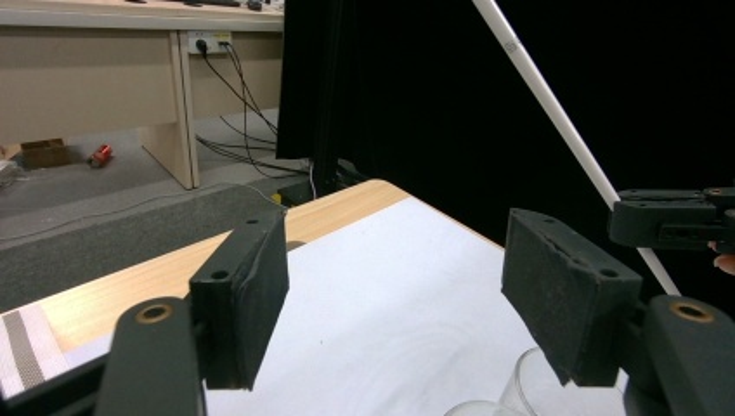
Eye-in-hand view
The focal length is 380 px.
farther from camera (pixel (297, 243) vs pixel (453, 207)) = pixel (453, 207)
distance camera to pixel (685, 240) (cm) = 18.3
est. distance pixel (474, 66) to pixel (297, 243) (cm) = 92.9
